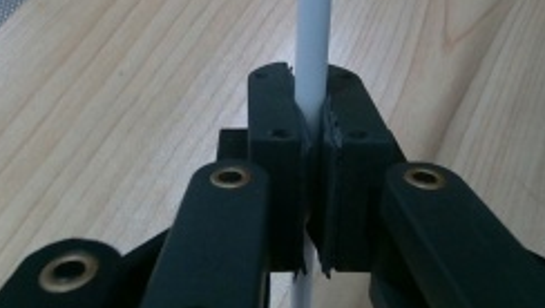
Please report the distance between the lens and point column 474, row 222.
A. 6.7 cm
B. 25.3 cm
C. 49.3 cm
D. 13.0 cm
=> A
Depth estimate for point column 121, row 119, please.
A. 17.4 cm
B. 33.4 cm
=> A
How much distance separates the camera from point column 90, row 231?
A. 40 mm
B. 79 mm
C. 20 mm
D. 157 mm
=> D
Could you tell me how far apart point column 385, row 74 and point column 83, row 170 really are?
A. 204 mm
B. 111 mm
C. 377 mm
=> B
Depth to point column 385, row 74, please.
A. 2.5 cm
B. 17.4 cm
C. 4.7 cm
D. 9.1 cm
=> B
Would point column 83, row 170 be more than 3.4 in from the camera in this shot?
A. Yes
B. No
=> A
